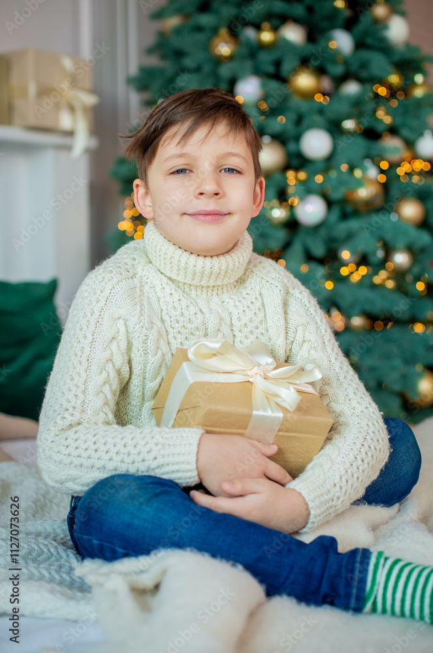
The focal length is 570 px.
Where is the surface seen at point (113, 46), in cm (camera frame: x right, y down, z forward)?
(-46, -126, 256)

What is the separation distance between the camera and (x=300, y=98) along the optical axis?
2.03 m

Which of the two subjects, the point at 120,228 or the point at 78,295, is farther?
the point at 120,228

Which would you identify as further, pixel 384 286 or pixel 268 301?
pixel 384 286

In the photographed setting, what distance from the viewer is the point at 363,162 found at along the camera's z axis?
206 cm

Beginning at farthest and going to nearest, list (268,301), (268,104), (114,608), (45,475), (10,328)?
(268,104) → (10,328) → (268,301) → (45,475) → (114,608)

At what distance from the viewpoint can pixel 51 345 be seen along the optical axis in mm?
1640

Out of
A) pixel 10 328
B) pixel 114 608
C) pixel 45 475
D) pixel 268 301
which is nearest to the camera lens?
pixel 114 608

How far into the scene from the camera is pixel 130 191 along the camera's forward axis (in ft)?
7.66

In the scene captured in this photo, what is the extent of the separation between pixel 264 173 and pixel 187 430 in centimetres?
142

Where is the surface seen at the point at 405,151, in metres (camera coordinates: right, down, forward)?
(0.72, -0.67, 2.17)

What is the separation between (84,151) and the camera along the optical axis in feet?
7.26

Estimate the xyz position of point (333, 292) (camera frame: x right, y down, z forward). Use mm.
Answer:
(428, -123, 2084)

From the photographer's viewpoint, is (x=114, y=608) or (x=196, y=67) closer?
(x=114, y=608)

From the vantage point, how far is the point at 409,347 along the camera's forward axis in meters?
2.18

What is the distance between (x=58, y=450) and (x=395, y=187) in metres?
1.75

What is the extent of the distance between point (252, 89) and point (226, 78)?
0.41 ft

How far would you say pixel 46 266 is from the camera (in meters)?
2.28

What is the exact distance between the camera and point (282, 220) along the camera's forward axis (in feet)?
6.69

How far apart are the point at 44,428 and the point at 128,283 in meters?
0.28

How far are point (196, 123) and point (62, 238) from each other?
1.40m

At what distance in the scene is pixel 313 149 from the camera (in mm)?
1987

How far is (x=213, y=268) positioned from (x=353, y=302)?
1.22 m
